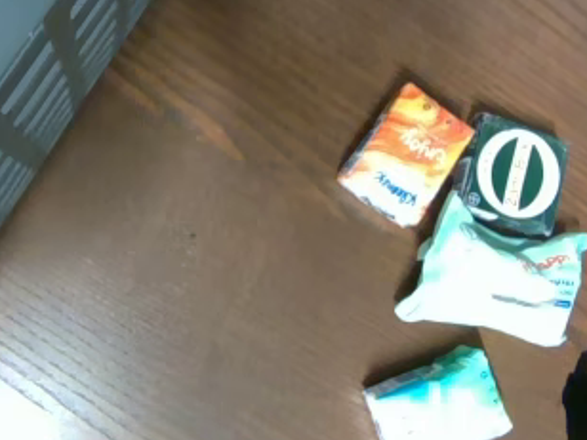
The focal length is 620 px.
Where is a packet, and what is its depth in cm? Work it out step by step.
Position in the image: (500, 280)
Edge pixels: (420, 254), (575, 302)
Size in the image = sqrt((575 - 420)^2 + (302 - 254)^2) = 162 px
Real size ≈ 10.0 cm
Depth = focal length * real size / size in the image = 620 * 10.0 / 162 = 38.3 cm
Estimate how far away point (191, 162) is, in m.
0.378
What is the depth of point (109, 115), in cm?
37.4
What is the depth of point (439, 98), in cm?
41.1
